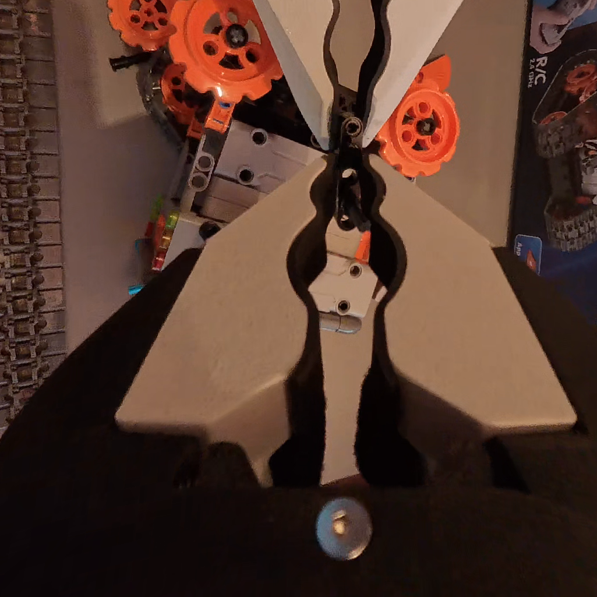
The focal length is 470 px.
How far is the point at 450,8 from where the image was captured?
0.11 m

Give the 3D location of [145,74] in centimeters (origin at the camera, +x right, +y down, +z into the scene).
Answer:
(-8.5, -12.9, 25.5)

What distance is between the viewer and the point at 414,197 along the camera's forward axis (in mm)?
106

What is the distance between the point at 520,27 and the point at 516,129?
0.275 feet

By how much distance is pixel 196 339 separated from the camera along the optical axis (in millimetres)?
80

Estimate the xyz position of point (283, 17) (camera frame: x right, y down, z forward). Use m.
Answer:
(-0.004, -0.075, 0.113)

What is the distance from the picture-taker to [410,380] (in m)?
0.07

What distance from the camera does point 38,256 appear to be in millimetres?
268

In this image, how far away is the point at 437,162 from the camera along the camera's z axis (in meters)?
0.18

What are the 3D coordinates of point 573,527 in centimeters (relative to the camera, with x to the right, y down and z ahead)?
(3.0, 2.3, 5.3)

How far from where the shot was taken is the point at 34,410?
0.07m

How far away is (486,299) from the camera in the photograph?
3.20 inches

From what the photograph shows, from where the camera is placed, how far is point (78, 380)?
76 millimetres
